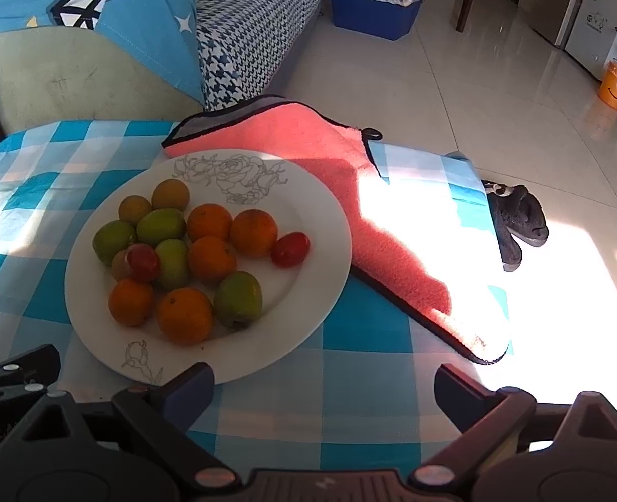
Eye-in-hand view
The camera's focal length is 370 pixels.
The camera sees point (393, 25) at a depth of 143 centimeters.
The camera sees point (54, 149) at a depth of 36 centimeters.
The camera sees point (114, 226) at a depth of 23 centimeters.
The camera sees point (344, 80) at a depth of 116 centimeters.
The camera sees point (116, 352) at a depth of 19 centimeters.
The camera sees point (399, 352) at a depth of 22 centimeters.
